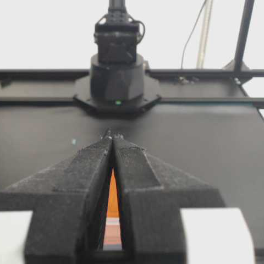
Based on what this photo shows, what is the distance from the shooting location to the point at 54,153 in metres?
0.541

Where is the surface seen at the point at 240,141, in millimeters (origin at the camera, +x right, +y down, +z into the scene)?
(181, 15, 589)

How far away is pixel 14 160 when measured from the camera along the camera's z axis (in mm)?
523

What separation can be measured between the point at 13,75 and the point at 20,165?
0.355 meters

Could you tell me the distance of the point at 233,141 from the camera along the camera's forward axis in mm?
588

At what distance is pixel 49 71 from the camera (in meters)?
0.800

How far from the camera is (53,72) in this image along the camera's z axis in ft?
2.624

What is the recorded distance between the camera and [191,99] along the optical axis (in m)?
0.715

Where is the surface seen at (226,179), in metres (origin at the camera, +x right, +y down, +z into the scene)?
(0.134, 0.067, 0.498)

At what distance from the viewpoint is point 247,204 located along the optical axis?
0.456 metres

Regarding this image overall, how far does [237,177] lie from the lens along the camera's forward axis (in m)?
0.504

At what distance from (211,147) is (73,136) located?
0.227 meters
